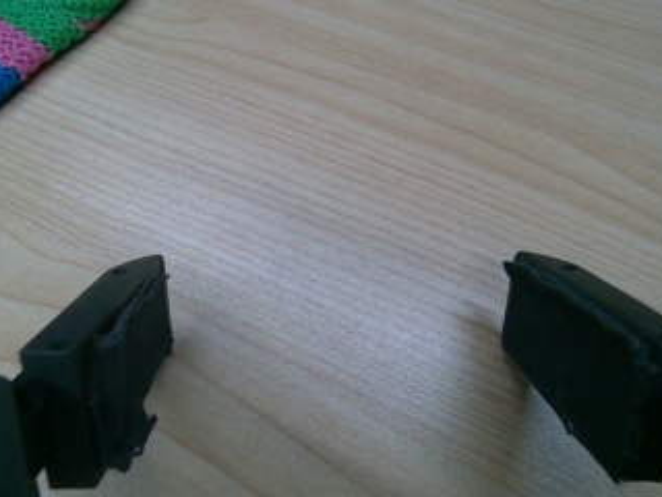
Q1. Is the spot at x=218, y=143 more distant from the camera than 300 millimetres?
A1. no

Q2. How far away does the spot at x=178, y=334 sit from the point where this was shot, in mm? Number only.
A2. 106

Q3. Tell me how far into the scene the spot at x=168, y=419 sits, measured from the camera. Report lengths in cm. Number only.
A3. 9.7

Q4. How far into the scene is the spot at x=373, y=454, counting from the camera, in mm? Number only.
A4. 97

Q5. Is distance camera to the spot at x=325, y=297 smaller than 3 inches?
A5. no

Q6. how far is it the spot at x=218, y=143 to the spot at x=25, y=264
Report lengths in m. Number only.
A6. 0.061

